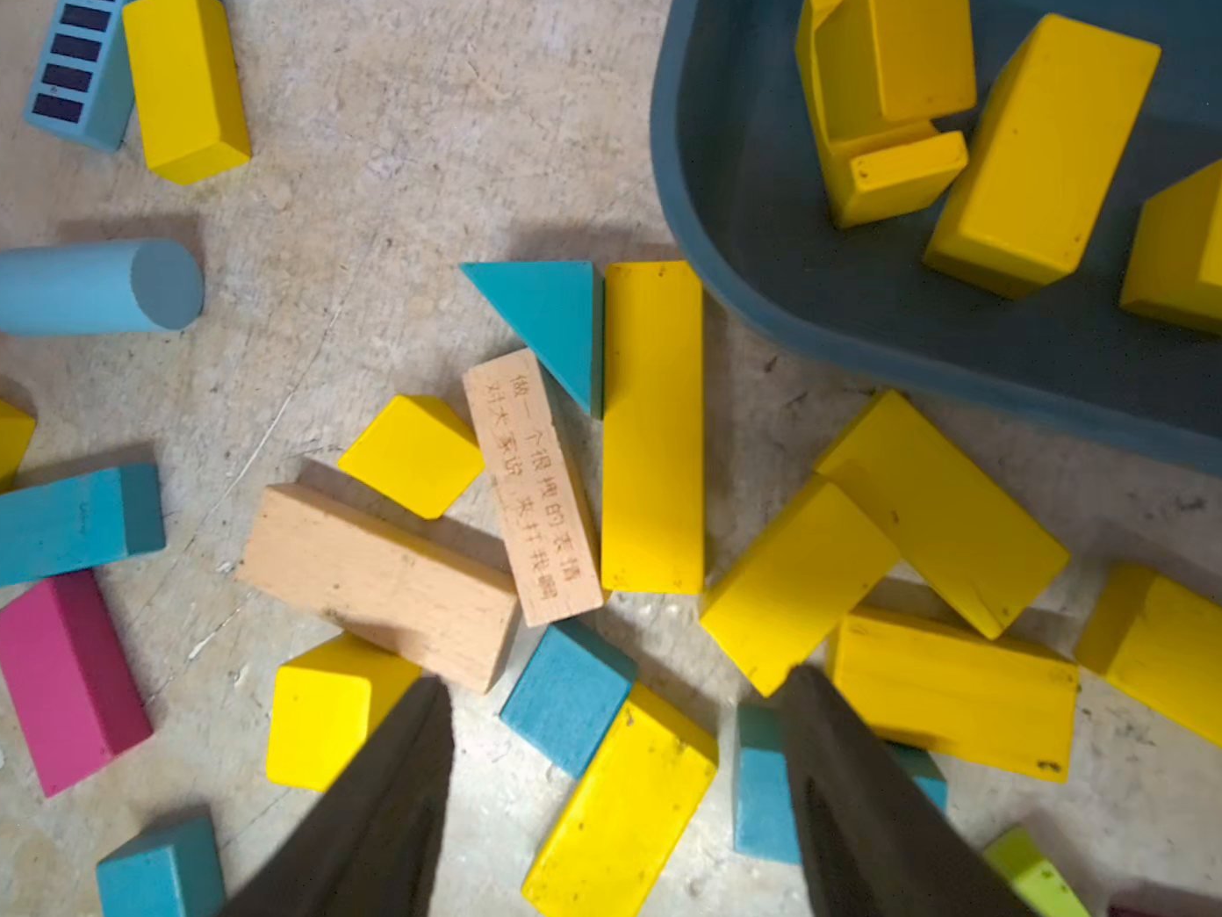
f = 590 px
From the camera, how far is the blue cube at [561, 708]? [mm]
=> 169 mm
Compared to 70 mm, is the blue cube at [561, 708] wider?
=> no
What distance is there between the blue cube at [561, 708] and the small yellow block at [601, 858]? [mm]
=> 38 mm
